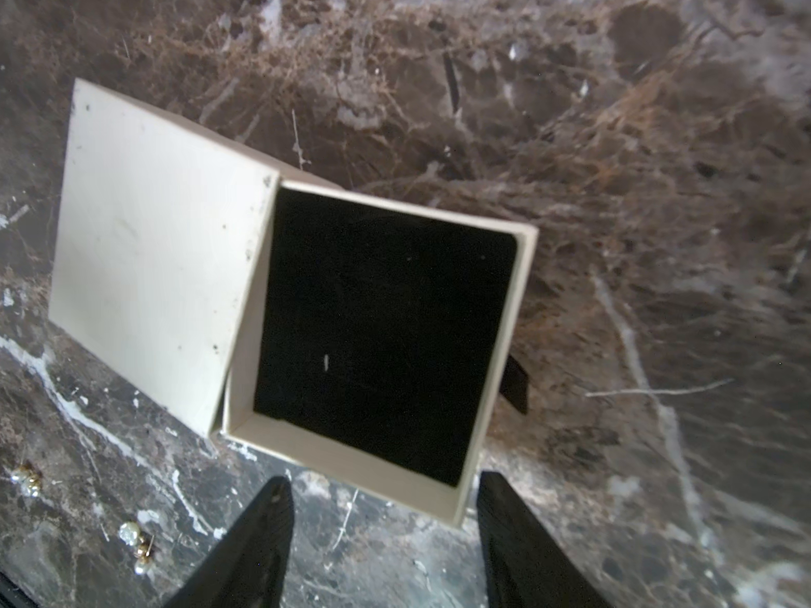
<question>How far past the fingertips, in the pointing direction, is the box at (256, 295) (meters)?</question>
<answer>0.027 m.</answer>
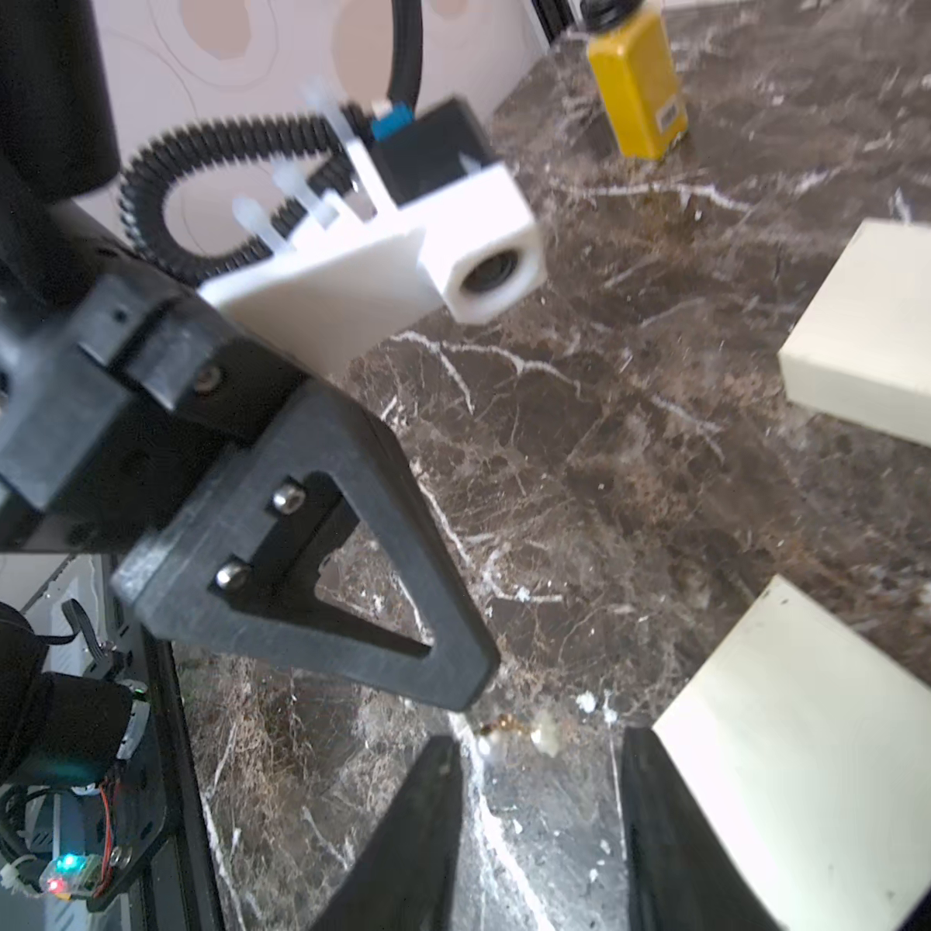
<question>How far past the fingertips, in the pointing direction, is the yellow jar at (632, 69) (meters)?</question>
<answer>0.366 m.</answer>
